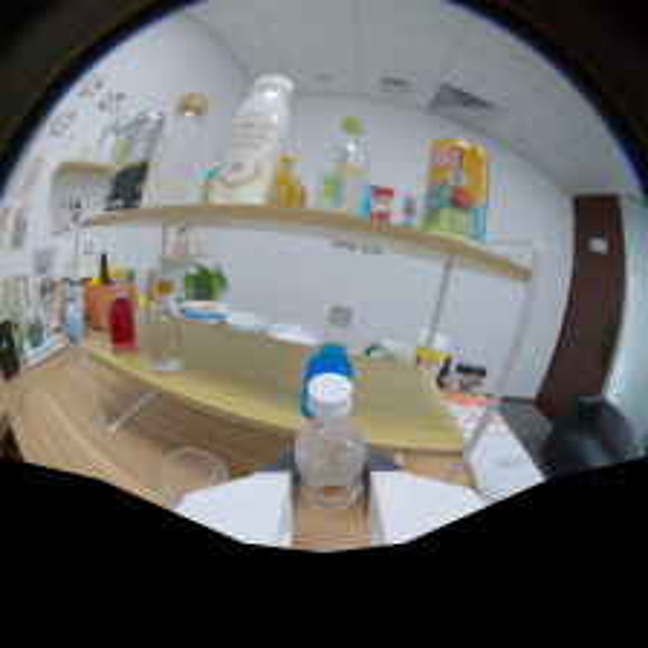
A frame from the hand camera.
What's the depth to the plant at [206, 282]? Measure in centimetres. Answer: 135.8
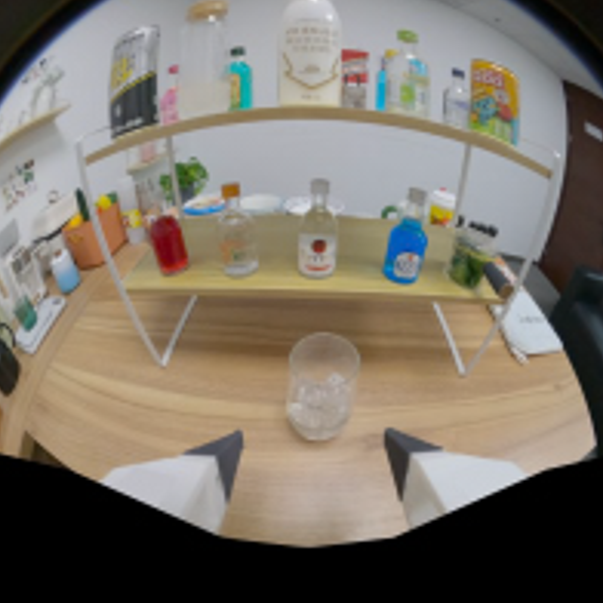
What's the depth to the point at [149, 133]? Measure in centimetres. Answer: 16.2
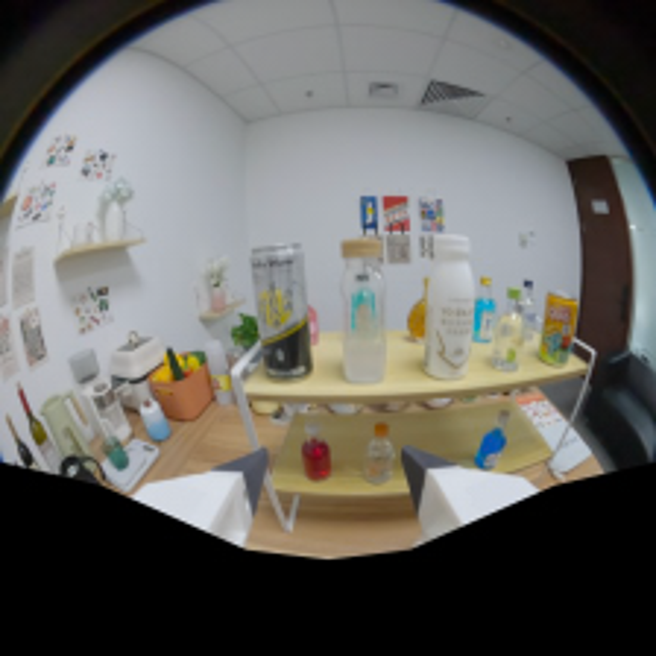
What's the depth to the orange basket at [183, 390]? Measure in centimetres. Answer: 65.0
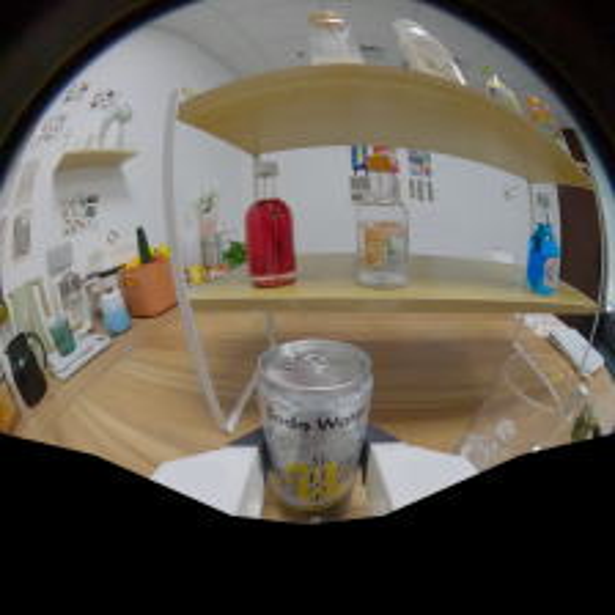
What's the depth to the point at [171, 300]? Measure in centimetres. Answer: 62.2
